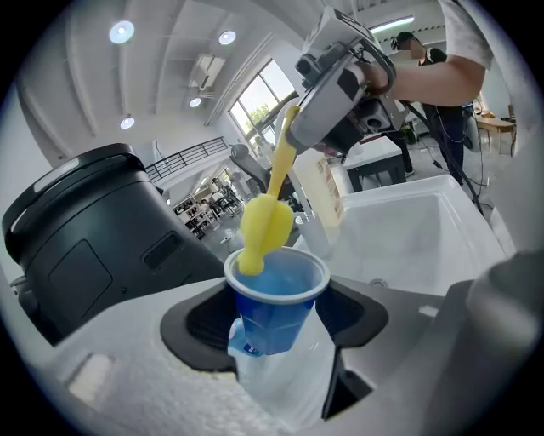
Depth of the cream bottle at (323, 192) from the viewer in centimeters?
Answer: 33.1 cm
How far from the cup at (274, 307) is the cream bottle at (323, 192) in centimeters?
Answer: 31.5 cm
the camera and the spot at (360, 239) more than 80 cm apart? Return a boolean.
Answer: false
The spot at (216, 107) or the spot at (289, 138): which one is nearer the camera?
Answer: the spot at (289, 138)
